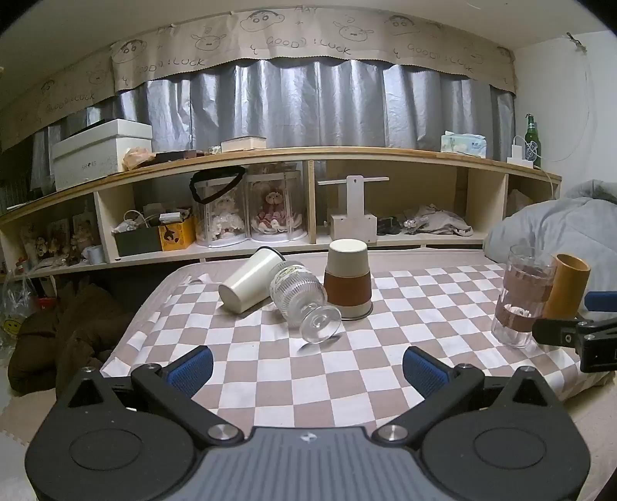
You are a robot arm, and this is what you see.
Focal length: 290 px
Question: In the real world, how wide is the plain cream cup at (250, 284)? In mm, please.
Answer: Best guess: 66 millimetres.

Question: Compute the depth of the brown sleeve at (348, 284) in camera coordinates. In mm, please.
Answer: It's 408 millimetres away.

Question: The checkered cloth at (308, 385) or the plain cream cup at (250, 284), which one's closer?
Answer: It looks like the checkered cloth is nearer.

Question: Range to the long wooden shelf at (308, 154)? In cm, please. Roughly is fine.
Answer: It's 74 centimetres away.

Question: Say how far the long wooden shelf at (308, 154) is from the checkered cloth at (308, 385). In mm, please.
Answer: Looks like 633 millimetres.

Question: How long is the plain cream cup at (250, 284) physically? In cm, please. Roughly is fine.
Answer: Around 13 centimetres long.

